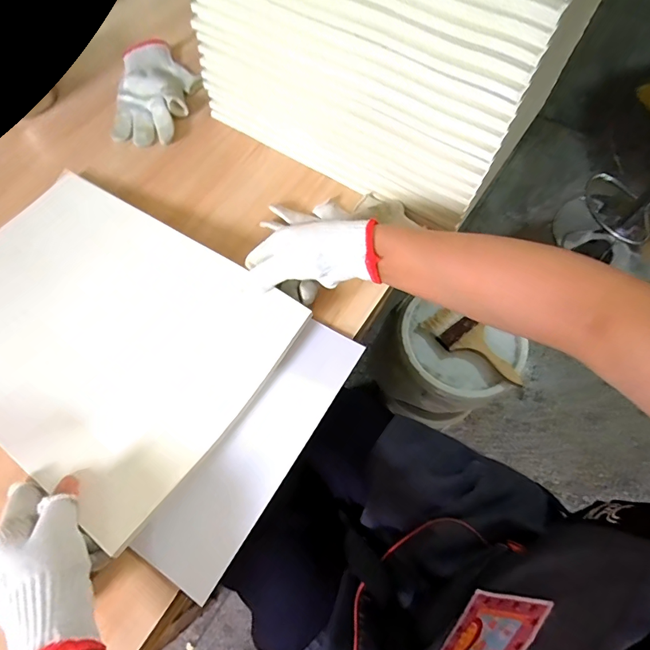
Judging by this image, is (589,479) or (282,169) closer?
(282,169)

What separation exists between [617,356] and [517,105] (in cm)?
21.7

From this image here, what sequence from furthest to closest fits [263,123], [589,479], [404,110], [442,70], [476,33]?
1. [589,479]
2. [263,123]
3. [404,110]
4. [442,70]
5. [476,33]

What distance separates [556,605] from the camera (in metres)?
0.242

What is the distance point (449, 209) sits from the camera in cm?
46.7

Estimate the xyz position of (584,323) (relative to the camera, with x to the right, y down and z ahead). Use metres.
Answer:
(0.198, -0.001, 0.319)

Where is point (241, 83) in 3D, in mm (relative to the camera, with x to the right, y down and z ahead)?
(-101, -291, 502)

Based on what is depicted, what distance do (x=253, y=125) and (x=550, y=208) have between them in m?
1.341

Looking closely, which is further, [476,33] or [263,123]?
[263,123]

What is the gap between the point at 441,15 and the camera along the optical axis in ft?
1.072

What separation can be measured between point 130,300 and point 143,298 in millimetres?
14

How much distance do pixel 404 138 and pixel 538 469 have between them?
3.566 ft

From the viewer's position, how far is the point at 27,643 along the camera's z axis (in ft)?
0.803

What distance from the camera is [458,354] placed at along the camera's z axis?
0.793m

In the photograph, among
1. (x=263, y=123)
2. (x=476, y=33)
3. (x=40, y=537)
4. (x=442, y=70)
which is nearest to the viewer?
(x=40, y=537)

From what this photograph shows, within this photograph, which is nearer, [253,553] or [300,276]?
[300,276]

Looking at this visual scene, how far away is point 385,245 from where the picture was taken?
360mm

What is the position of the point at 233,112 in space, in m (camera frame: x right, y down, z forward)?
(-0.120, -0.279, 0.546)

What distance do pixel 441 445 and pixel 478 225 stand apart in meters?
1.249

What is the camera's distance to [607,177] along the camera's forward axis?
1403 millimetres

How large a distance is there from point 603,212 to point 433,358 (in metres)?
1.169

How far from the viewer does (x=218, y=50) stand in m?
0.484

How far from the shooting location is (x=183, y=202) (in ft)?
1.665
